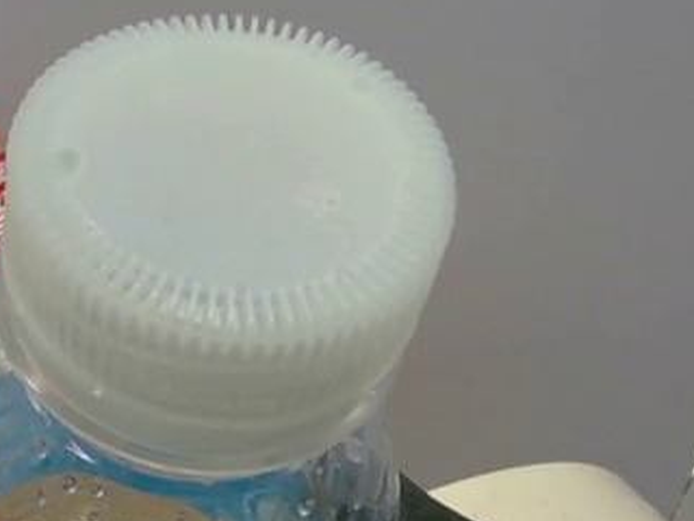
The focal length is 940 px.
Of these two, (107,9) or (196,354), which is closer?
(196,354)

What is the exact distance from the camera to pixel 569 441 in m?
0.53

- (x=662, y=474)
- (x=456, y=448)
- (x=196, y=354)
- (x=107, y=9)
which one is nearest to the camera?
(x=196, y=354)

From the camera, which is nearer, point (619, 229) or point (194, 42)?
point (194, 42)

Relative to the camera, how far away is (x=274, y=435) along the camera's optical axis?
3.21 inches

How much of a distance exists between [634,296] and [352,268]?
424mm

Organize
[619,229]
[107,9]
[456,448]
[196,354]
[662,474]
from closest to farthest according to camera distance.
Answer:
[196,354], [107,9], [619,229], [456,448], [662,474]

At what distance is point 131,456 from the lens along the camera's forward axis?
8.2cm

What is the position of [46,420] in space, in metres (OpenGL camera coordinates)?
(-0.028, -0.015, -0.085)

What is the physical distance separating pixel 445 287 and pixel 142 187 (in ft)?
1.19

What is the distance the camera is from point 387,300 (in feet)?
0.25

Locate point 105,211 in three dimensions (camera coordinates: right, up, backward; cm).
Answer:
(-1.9, 0.4, -7.4)

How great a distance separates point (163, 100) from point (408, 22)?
29.2cm

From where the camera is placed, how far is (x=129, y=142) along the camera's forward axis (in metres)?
0.08

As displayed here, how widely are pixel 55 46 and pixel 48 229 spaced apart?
0.864 feet

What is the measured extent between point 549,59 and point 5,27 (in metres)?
0.21

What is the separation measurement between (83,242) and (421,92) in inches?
12.49

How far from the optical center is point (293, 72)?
8.7cm

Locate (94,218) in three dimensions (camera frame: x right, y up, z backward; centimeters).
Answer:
(-2.0, 0.3, -7.3)

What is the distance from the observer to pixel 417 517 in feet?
0.34

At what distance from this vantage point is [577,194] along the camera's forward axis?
0.43 m

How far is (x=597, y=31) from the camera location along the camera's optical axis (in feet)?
1.30

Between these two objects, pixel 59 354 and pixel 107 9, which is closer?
pixel 59 354
